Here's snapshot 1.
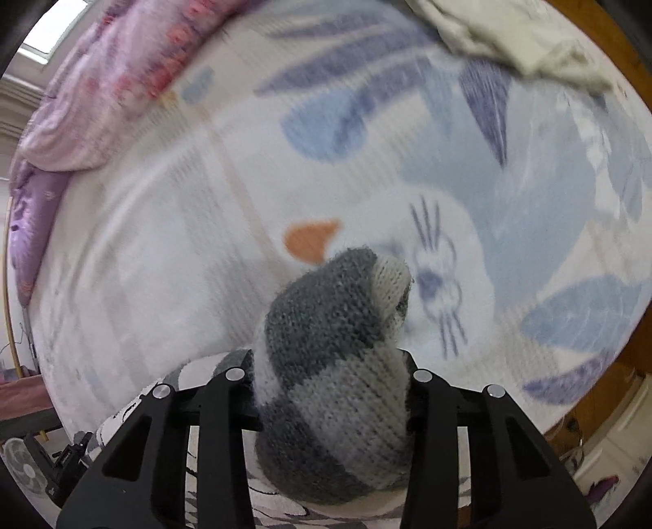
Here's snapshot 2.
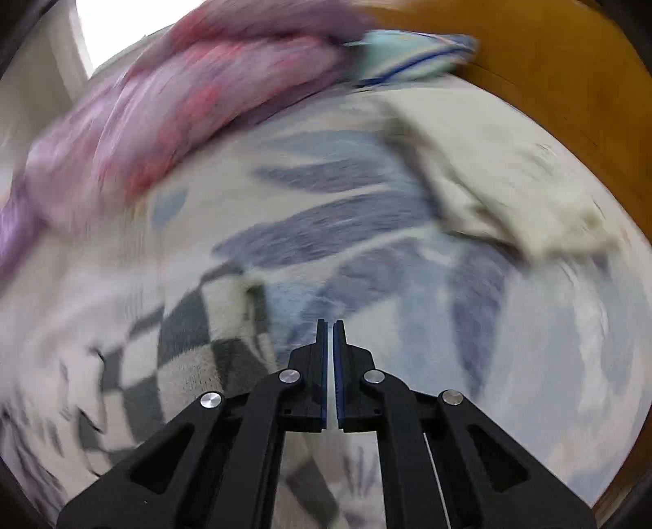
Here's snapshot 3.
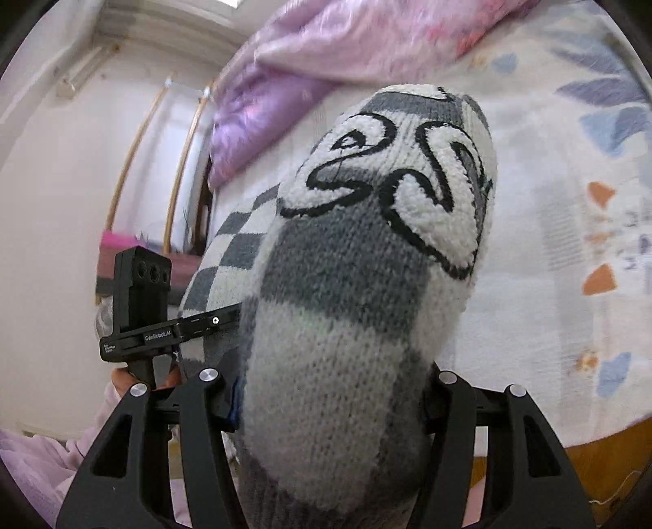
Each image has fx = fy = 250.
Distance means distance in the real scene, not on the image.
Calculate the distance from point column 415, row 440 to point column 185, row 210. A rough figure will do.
223cm

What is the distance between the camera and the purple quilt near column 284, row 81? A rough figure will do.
67cm

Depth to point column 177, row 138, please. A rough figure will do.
181cm

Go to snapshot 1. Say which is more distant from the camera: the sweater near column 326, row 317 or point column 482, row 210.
point column 482, row 210

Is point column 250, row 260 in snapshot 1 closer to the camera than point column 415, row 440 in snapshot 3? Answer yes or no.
no

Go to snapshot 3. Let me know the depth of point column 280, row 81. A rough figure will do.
69cm

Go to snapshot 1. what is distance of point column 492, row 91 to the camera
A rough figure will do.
16cm

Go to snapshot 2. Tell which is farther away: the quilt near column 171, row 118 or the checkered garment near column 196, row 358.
the quilt

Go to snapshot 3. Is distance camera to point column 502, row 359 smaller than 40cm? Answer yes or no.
yes

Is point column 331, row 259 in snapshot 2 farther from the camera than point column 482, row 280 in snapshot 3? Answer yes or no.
no

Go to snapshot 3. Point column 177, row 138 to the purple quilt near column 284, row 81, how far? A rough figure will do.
177cm

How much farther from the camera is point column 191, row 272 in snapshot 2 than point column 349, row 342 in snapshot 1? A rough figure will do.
16cm

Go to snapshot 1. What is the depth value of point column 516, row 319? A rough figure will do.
16cm

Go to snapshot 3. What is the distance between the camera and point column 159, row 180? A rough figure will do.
165cm

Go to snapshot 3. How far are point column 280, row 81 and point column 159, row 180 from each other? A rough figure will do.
154cm

